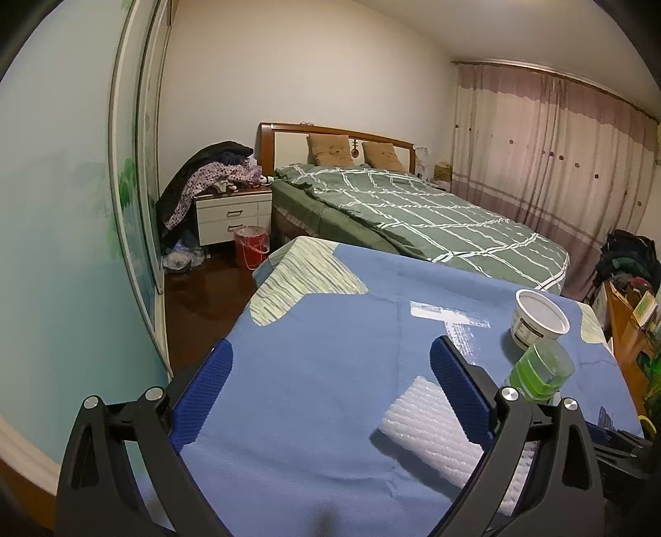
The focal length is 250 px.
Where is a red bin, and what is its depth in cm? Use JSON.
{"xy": [250, 246], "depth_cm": 173.1}
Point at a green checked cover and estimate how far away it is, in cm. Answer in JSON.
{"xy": [413, 215], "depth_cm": 140.3}
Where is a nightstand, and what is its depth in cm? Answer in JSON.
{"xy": [231, 217], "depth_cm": 173.9}
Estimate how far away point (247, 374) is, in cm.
20.1
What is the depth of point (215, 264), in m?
1.81
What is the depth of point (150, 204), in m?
1.31
